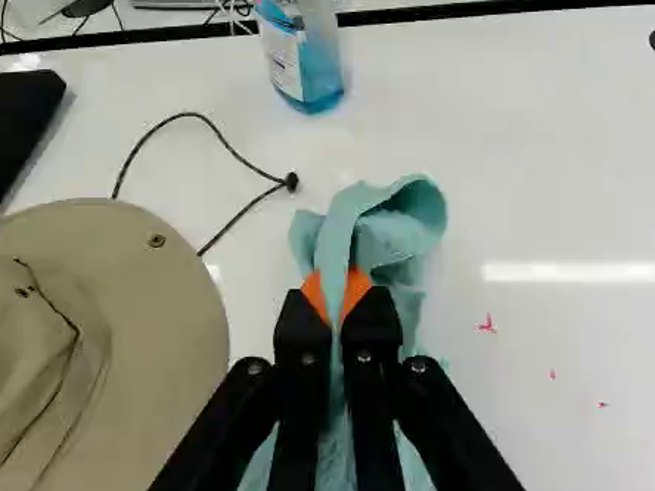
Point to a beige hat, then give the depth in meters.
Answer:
[165,294], 0.278 meters

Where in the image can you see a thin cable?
(191, 115)

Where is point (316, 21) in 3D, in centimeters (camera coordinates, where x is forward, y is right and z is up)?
(29.9, -1.0, 20.1)

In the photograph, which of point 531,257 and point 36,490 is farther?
point 531,257

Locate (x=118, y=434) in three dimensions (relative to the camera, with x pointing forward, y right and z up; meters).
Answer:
(0.225, -0.127, -0.114)

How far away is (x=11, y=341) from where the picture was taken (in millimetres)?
193

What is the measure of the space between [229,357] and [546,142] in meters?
0.340

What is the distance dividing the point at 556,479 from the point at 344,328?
18.0cm

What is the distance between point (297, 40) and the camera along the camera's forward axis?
306mm

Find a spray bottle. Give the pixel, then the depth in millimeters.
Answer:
[298,43], 308 millimeters

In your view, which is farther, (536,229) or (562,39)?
(562,39)

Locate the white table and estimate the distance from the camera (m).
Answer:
[586, 176], 0.305 m

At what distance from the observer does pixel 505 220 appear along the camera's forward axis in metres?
0.293

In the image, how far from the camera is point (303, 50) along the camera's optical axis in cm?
31.4

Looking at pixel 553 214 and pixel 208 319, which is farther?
pixel 553 214

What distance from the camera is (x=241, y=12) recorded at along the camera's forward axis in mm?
474

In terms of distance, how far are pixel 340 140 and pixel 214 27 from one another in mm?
294

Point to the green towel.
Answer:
[382, 236]

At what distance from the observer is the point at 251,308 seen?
276mm

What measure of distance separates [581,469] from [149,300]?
30.4 centimetres

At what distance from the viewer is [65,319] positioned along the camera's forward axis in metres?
0.237

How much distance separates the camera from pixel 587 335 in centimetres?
24.4
